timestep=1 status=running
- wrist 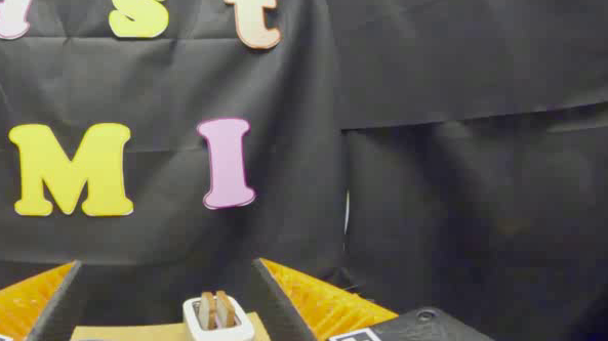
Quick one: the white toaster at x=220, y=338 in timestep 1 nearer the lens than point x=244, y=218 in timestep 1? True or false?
True.
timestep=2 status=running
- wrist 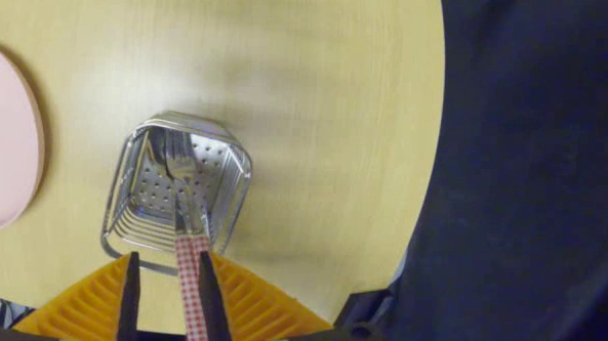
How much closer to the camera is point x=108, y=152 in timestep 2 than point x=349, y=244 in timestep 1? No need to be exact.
89 centimeters.
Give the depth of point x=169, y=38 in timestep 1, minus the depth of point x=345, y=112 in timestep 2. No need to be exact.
56 centimeters.
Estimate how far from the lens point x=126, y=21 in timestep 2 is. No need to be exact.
22 centimeters.
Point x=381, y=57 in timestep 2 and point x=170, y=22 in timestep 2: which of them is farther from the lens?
Point x=381, y=57 in timestep 2.
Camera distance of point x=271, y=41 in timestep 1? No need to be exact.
106 centimeters.
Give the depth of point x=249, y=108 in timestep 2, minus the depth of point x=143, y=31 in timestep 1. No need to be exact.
-55 centimeters.
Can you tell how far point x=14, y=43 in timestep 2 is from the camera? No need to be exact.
18 centimeters.
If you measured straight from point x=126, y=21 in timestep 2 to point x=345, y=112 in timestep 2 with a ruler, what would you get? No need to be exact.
22 centimeters.
